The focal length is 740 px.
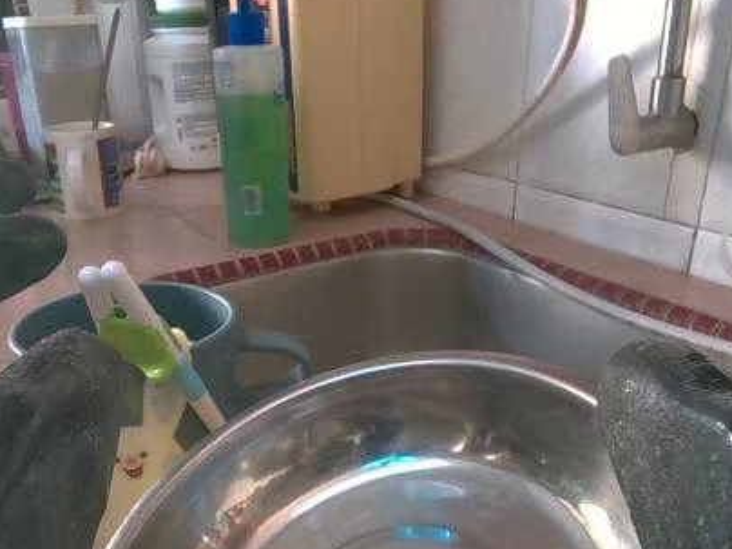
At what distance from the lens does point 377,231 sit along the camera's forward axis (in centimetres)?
71.1

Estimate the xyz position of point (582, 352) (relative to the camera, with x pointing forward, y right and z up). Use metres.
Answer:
(0.575, 0.169, -0.061)

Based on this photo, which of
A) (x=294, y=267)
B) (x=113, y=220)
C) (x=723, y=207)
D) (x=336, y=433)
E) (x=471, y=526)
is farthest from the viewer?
(x=113, y=220)

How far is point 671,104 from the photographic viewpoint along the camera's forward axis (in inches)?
21.64

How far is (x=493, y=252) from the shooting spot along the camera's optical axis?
0.650 meters

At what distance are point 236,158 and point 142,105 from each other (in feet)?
1.764

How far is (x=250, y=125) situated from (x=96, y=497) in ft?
1.895

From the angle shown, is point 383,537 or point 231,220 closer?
point 383,537

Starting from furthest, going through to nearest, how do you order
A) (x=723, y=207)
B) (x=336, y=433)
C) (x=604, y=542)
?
(x=723, y=207) > (x=336, y=433) > (x=604, y=542)

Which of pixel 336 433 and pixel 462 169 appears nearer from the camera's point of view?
pixel 336 433

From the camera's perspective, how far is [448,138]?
0.798 metres

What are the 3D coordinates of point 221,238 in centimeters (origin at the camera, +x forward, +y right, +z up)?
(70.0, -13.9, 3.5)

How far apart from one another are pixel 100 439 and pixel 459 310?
61.4cm

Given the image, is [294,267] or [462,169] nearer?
[294,267]

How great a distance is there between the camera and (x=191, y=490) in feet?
0.676

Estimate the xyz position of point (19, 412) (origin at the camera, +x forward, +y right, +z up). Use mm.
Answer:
(68, -34, -13)

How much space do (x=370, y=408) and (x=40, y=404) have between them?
0.157 m

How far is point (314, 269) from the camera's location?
2.185 feet

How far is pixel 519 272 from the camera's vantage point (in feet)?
2.045

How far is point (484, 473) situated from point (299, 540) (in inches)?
2.21

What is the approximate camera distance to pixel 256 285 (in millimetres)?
635

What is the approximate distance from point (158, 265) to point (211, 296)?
0.344 metres

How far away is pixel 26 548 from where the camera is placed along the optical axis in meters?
0.062
